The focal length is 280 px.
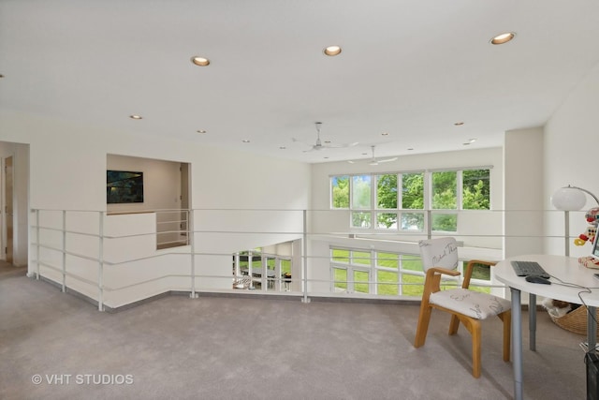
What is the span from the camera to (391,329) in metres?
2.46

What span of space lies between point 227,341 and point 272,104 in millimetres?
2660

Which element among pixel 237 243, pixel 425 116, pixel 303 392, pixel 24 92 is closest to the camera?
pixel 303 392

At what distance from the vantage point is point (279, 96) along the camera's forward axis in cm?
319

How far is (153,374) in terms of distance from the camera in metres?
1.86

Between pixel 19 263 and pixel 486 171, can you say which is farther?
pixel 486 171

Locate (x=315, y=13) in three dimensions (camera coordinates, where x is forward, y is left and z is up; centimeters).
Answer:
(176, -10, 119)

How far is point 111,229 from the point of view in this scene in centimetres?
462

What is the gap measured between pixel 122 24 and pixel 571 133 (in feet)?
15.1

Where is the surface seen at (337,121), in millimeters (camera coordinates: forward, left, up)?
(4207, -578, 1199)

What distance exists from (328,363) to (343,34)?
236 cm

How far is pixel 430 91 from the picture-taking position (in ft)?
10.1

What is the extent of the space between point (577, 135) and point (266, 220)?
6.45 meters

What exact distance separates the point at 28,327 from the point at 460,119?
571 cm

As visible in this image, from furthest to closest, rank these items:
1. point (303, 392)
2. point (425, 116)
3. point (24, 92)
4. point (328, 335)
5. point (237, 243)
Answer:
point (237, 243)
point (425, 116)
point (24, 92)
point (328, 335)
point (303, 392)

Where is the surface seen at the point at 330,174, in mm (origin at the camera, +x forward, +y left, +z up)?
(9453, -1074, 866)

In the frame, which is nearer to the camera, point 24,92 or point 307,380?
point 307,380

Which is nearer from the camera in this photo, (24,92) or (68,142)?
(24,92)

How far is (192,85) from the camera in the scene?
2.90 metres

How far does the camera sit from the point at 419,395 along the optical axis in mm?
1642

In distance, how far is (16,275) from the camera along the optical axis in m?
4.02

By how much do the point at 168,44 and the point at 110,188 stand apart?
5.30 m

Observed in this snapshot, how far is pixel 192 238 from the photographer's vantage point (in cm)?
332
